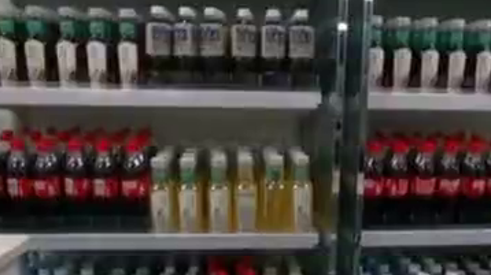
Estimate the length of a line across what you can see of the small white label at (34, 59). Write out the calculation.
Physical size ~ 10.4 cm
Edge pixels: (34, 40), (36, 83)
Size in pixels = sqrt((36 - 34)**2 + (83 - 40)**2) = 43 px
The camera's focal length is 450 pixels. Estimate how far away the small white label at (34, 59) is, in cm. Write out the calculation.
Depth = focal length * physical size / size in pixels = 450 * 10.4 / 43 = 108.8 cm
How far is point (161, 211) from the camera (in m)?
1.16
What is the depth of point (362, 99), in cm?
106.0
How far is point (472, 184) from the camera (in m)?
1.22
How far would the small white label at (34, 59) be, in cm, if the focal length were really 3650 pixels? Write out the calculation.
Depth = focal length * physical size / size in pixels = 3650 * 10.4 / 43 = 882.8 cm
